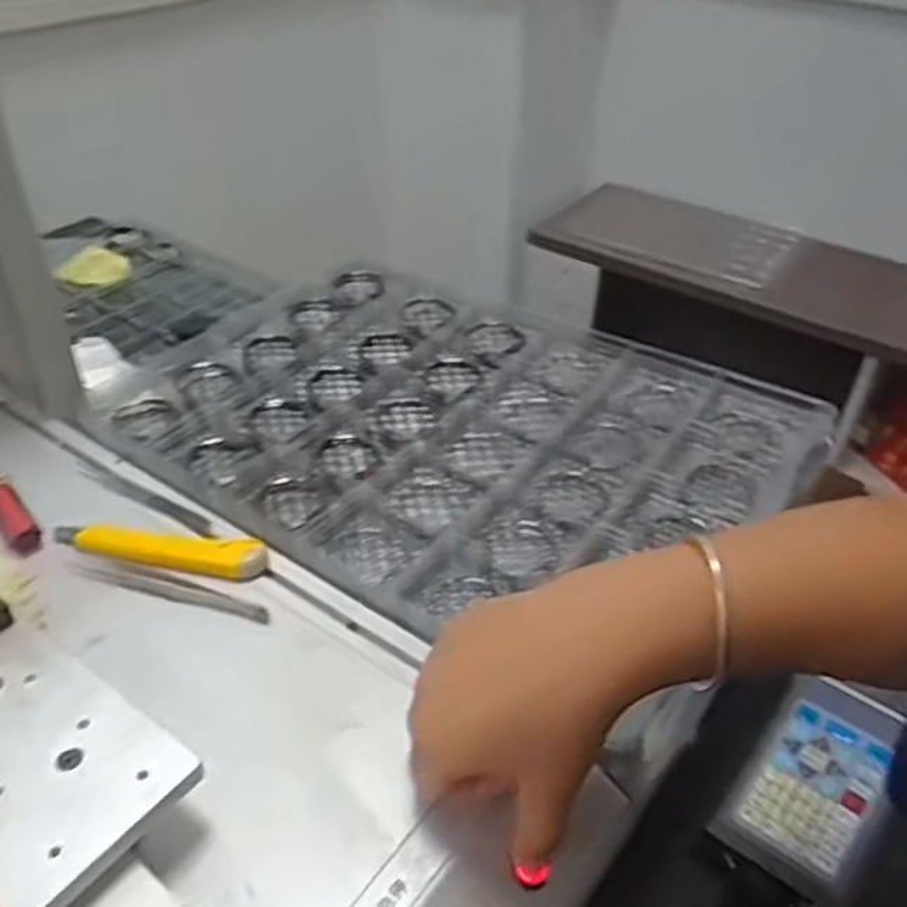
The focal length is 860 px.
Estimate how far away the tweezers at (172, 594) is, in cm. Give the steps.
Edge pixels: (78, 564), (269, 616)
Real size across the view ≈ 10.9 cm
Size in pixels = √((269 − 78)² + (616 − 564)²) = 198 px
Distance = focal length × real size / size in pixels = 860 × 10.9 / 198 = 47.3 cm
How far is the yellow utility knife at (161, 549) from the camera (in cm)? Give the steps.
Edge pixels: (57, 541), (269, 562)
Real size across the view ≈ 12.3 cm
Size in pixels = √((269 − 57)² + (562 − 541)²) = 213 px
Distance = focal length × real size / size in pixels = 860 × 12.3 / 213 = 49.7 cm
